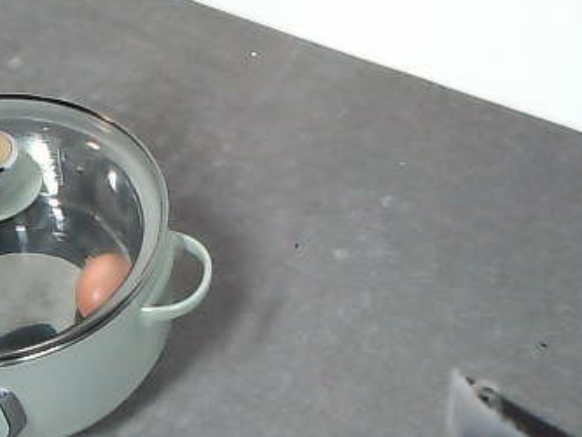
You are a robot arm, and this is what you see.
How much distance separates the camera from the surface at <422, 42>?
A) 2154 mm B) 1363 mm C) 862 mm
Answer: C
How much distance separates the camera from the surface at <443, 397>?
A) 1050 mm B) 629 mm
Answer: B
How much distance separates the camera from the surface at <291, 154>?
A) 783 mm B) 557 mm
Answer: A
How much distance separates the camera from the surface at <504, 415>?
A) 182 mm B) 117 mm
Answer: B
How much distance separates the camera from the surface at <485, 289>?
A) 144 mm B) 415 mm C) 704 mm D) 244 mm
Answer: C
